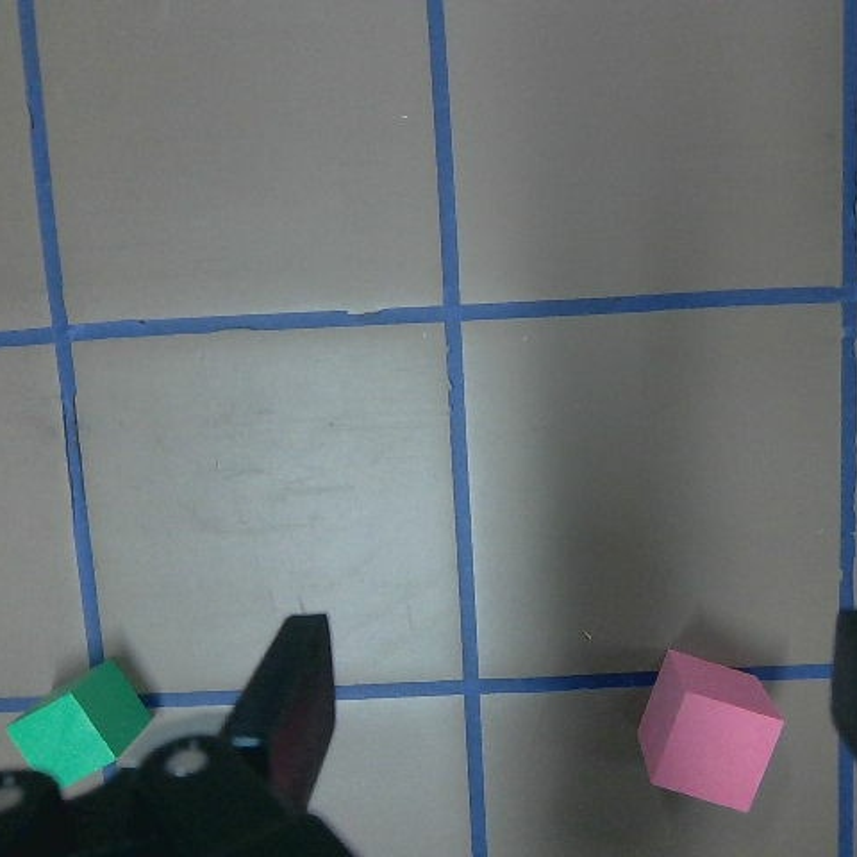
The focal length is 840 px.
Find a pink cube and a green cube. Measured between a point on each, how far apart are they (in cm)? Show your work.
Pink cube: at (711, 727), depth ~ 46.9 cm
Green cube: at (88, 722), depth ~ 49.2 cm
Difference across the image ~ 36.3 cm
Depth difference = 49.2 - 46.9 = 2.3 cm
Distance = sqrt(difference across the image**2 + depth difference**2) = sqrt(36.3**2 + 2.3**2) = 36.4 cm
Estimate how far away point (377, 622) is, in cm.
52.6
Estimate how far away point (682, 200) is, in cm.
49.3
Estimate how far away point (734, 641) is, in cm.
52.6
